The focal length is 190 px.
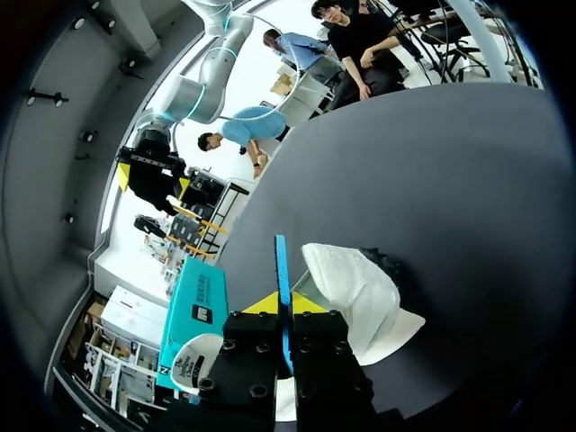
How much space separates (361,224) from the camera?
24.0 centimetres

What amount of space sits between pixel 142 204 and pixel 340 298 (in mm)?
3563

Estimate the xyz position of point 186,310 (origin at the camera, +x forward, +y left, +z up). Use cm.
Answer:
(39.2, 25.0, -22.8)

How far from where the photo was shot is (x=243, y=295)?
44.6 cm

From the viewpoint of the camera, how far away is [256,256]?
48.8cm

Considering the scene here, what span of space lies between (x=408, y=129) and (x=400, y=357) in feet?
0.979

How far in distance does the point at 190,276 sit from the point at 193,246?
2.402 metres

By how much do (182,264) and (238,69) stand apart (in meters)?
3.393

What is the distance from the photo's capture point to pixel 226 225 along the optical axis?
3.157m

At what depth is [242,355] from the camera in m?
0.061

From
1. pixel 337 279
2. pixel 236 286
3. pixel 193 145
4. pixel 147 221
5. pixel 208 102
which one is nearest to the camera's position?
pixel 337 279

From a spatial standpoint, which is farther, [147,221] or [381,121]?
[147,221]

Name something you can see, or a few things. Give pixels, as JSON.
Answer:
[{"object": "thin blue insole", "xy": [281, 263]}]

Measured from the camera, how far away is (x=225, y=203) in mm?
3039

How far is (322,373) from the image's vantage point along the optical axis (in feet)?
0.168

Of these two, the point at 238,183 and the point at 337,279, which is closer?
the point at 337,279

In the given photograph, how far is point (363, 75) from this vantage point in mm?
959

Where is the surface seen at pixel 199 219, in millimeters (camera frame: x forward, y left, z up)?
(2089, 1029, 15)
